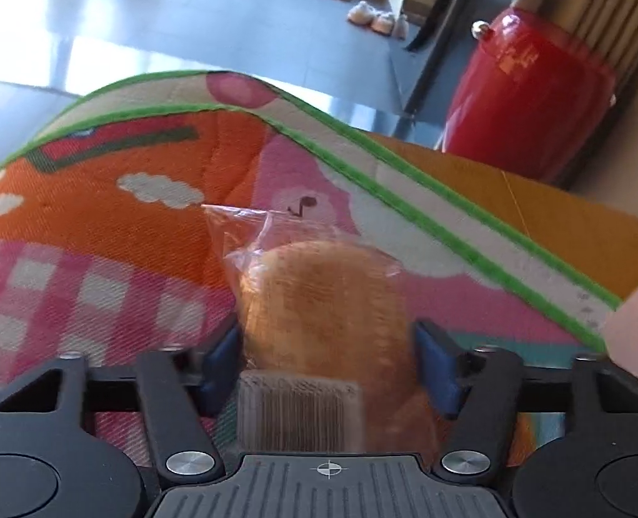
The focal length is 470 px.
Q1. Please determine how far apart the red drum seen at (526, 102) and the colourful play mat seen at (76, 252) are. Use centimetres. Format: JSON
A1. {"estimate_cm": 73.2}

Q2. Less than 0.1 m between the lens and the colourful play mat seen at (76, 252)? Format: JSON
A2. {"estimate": false}

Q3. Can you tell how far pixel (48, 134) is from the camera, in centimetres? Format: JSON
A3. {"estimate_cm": 21.3}

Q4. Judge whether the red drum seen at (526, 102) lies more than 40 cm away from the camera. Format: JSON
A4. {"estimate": true}

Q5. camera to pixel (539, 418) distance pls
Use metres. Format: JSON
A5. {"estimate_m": 0.177}

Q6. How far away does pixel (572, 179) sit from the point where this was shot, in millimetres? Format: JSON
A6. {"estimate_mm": 952}

